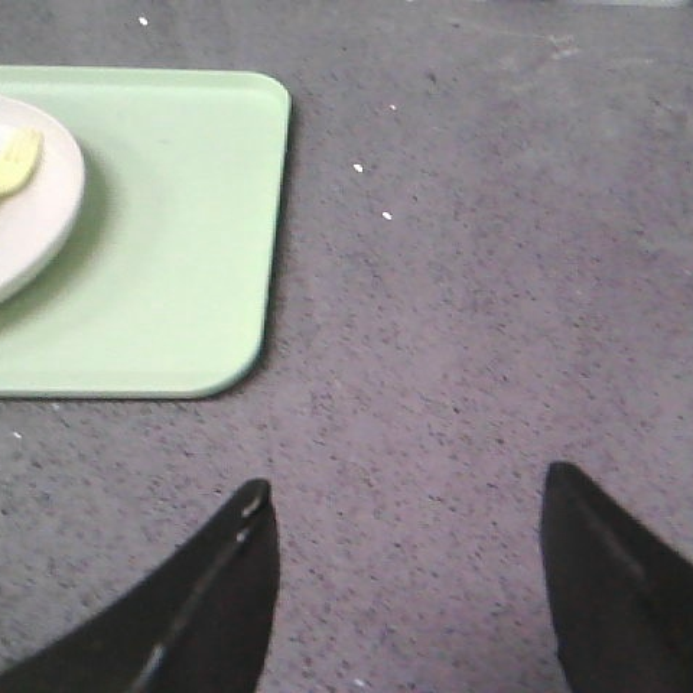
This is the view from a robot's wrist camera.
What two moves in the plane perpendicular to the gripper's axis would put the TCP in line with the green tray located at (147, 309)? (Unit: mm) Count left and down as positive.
145, 57
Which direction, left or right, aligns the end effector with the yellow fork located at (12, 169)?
left
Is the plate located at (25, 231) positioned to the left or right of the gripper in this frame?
left
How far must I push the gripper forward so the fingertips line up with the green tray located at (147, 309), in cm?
27.4
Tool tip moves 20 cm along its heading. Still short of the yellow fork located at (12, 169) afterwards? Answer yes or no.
Yes.
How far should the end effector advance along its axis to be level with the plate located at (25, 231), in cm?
31.9
